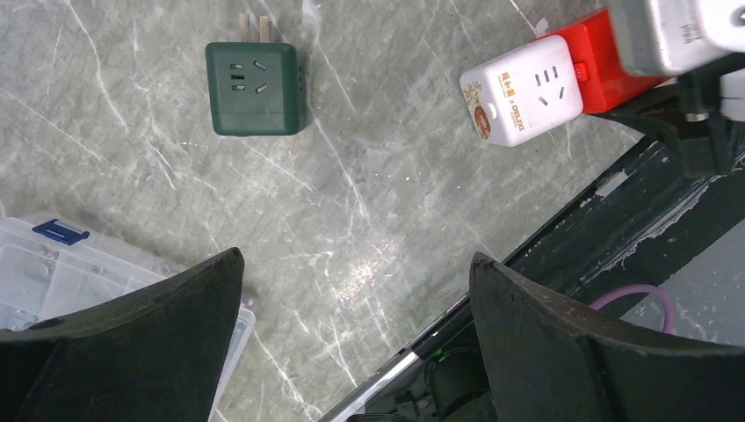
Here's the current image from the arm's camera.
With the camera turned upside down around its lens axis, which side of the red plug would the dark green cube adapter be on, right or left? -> Right.
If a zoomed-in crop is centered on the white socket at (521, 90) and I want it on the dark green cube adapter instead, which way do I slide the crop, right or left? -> Left.
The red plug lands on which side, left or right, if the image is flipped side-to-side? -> Left.
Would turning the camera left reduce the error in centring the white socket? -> No.
